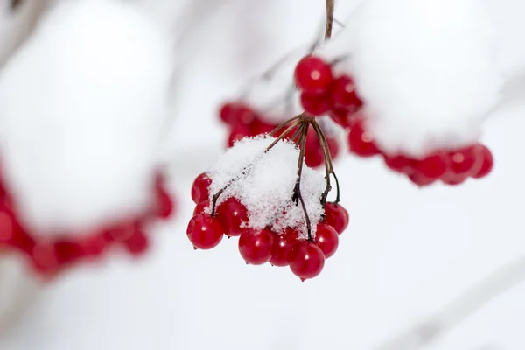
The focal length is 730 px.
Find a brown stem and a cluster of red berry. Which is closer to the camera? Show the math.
Brown stem: pixel (297, 185), depth: about 16.5 cm
Cluster of red berry: pixel (365, 143), depth: about 18.6 cm
Comparison: 16.5 < 18.6
Closer to the camera: brown stem
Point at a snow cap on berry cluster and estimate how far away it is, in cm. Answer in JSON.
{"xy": [269, 184], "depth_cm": 17.3}
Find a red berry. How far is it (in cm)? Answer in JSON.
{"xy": [232, 216], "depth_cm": 17.3}
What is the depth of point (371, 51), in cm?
17.6
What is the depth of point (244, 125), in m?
0.229
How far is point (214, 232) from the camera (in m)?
0.171
